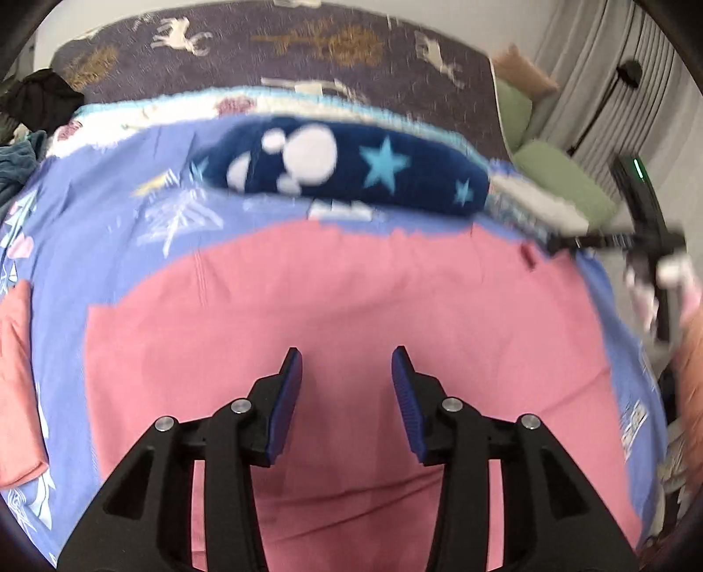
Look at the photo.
In the actual world, the pink garment at (343,299) is how far from the spot at pixel (284,168) in cm? Number only. -> 18.0
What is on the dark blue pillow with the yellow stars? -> The stars are light blue, not yellow; it also has white spots.
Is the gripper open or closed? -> The gripper is open, with a gap between its two fingers.
What is the distance between the camera and the pink garment at (343,299) in cm? Number only. -> 17.1
Give the depth of the spot at pixel (271,163) relative to the camera. Use cm. Number only. -> 26.7
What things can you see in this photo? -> A pink garment spread on a bed with a blue patterned sheet, a dark blue pillow with stars, a grey headboard with animal figures, some folded or piled clothes at the left, green cushions, grey curtains, a second black gripper at the right and the black gripper fingers in front.
